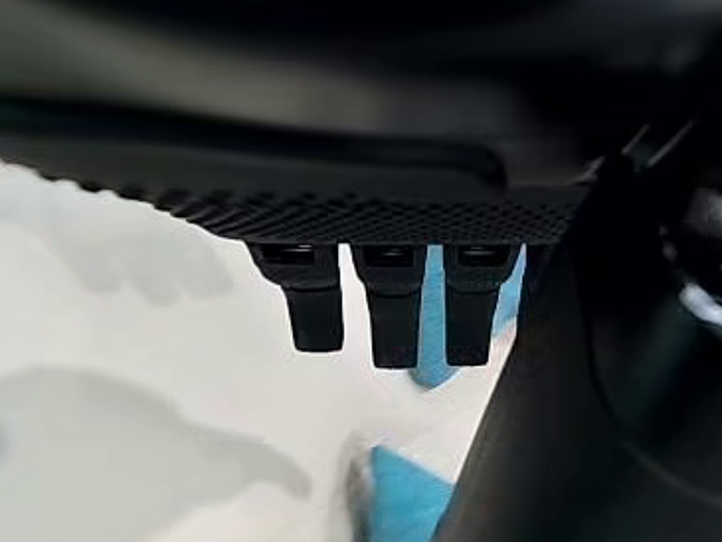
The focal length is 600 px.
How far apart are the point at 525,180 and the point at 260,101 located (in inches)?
1.18

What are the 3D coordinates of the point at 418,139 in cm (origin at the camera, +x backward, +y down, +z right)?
(-6.1, -1.3, 0.6)

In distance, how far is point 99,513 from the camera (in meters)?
0.22

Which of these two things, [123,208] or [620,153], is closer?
[620,153]

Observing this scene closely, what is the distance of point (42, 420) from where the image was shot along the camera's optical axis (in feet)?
0.72

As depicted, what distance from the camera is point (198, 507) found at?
24.0 centimetres

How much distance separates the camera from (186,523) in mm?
237

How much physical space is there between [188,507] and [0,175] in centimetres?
13.4

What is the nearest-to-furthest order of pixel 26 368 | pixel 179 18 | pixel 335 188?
pixel 179 18, pixel 335 188, pixel 26 368

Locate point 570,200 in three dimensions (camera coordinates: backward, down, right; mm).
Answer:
(-75, -9, 27)

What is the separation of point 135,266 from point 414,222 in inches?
7.00

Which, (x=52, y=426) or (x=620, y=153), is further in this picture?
(x=52, y=426)

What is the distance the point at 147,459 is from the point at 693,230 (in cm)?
22.2

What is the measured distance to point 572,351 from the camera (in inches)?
2.45

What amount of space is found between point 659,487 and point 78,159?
71 millimetres

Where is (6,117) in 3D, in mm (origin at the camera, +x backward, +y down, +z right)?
(-68, -15, -35)

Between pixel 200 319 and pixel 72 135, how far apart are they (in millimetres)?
191

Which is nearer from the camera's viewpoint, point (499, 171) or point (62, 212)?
point (499, 171)

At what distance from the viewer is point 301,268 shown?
137 mm

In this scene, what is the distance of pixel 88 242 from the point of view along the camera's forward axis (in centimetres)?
23.4

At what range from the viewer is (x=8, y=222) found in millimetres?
222

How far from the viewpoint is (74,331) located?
0.23m

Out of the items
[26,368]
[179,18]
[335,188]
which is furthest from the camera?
[26,368]
